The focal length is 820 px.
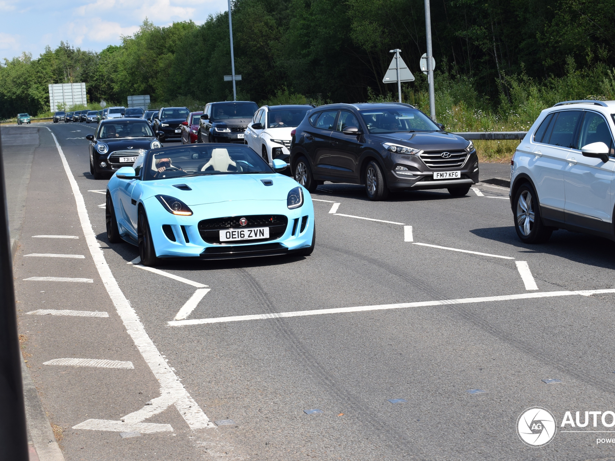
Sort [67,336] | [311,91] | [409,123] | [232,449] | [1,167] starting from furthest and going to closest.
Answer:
1. [311,91]
2. [409,123]
3. [67,336]
4. [232,449]
5. [1,167]

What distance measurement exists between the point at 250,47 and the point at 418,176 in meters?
64.8

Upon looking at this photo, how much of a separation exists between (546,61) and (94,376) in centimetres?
3522

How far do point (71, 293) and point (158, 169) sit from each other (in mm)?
2670

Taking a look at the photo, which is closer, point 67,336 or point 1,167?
point 1,167

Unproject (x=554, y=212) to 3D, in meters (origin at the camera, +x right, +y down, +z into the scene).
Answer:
(2.93, -0.21, 9.71)

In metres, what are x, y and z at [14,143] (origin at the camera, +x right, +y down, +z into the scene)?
(-16.44, -4.89, 46.43)

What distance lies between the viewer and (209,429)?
436cm

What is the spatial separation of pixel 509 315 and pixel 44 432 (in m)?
3.93

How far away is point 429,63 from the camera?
994 inches

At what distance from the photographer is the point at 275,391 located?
16.3ft

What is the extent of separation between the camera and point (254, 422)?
443cm

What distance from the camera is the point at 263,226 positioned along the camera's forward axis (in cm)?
918

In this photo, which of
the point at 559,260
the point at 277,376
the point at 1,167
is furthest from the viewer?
the point at 559,260

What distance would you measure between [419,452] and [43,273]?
6.50 metres

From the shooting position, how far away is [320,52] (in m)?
60.8

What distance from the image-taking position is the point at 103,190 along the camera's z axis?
19.3 m

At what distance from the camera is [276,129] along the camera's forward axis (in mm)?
22251

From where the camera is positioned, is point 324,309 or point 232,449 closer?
point 232,449

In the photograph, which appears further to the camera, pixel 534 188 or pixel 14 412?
pixel 534 188

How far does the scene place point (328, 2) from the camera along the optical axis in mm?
59014

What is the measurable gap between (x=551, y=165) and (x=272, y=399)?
240 inches

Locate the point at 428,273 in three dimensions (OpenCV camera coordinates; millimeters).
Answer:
(1277, 456, 8629)
